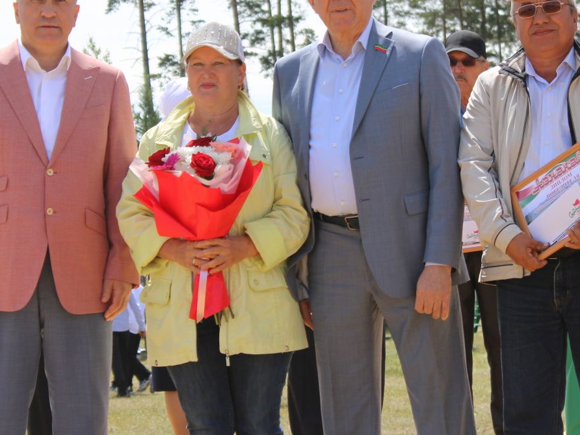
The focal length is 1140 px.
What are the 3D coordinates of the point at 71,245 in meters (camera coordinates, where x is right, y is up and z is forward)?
(-0.80, -0.10, 4.23)

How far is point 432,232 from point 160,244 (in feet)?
3.17

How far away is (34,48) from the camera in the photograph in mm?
4363

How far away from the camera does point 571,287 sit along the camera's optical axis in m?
3.95

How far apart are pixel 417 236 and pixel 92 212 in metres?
1.23

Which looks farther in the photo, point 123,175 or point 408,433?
point 408,433

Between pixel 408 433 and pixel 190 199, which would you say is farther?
pixel 408 433

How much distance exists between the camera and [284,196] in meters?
4.14

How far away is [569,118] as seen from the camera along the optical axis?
4.01 metres

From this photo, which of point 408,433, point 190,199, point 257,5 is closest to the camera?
point 190,199

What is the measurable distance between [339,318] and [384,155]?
0.62 metres

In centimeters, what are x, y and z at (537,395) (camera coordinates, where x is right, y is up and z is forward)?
(86, -62, 400)

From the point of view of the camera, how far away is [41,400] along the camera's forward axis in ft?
19.0

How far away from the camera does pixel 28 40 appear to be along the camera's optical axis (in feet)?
14.3

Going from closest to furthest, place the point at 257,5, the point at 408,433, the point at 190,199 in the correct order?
the point at 190,199 < the point at 408,433 < the point at 257,5

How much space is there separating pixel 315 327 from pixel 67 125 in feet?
3.92

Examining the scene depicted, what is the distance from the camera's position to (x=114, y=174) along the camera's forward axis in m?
4.43

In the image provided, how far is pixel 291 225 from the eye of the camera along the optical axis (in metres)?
4.08

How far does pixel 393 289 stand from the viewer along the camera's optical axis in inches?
159

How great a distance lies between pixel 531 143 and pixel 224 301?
124 cm

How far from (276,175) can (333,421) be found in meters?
0.92

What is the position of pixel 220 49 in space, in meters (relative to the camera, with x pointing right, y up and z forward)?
(-0.26, 0.62, 4.18)

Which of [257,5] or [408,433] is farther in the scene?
[257,5]
